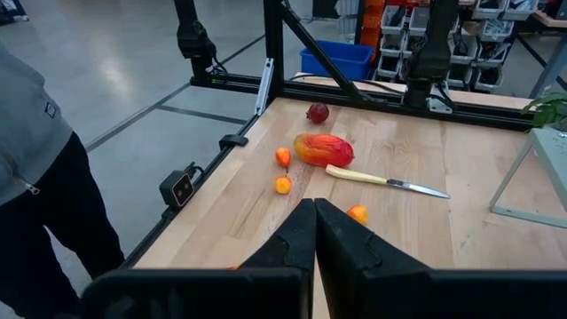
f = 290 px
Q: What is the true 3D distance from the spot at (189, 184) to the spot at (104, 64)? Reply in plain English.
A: Close to 371.8 centimeters.
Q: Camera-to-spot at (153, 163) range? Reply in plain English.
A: I'd say 191.9 centimeters.
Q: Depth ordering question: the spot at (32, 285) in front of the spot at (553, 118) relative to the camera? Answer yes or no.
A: no
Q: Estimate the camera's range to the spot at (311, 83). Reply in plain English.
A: I'd estimate 83.9 centimeters.
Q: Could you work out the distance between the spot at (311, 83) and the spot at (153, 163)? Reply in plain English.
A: About 145.7 centimeters apart.
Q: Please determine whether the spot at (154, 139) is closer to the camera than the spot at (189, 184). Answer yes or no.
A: no
